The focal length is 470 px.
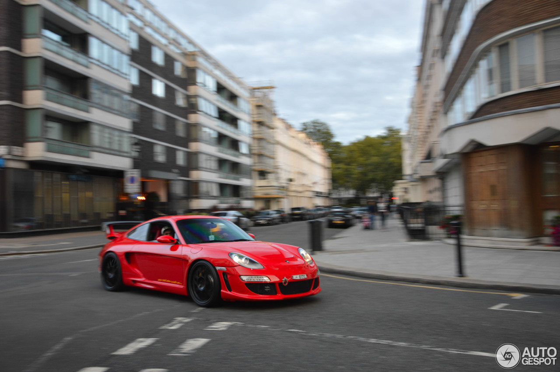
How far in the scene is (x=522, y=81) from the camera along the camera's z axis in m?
13.8

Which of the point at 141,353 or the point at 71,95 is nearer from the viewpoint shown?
the point at 141,353

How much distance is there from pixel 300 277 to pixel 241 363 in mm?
2483

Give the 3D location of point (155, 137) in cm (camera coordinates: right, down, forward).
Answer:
(-1099, -432, 4106)

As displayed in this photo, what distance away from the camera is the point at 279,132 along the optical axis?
79688 mm

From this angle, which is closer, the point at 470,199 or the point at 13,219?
the point at 470,199

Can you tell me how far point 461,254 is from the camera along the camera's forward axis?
932cm

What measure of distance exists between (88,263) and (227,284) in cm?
819

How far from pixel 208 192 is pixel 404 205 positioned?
82.6 feet

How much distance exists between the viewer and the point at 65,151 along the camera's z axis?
2739cm

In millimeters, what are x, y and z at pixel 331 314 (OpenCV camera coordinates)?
(677, 1680, 6078)

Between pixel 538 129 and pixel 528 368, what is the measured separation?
11.2 metres

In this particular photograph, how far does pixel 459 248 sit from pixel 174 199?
112 ft

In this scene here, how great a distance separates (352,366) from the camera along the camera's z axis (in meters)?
4.01

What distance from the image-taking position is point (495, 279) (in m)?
8.65

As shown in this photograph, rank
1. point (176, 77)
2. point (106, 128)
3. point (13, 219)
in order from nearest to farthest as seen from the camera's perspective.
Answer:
point (13, 219)
point (106, 128)
point (176, 77)

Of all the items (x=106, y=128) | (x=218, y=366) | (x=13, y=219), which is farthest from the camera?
(x=106, y=128)

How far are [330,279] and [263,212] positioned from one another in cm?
3558

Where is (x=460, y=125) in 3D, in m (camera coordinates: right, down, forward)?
(6.19, -2.07, 15.95)

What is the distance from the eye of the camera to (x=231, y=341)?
480 centimetres

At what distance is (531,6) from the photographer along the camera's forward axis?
13398mm

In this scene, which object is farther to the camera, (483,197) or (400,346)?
(483,197)

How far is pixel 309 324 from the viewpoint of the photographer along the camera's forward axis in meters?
5.51
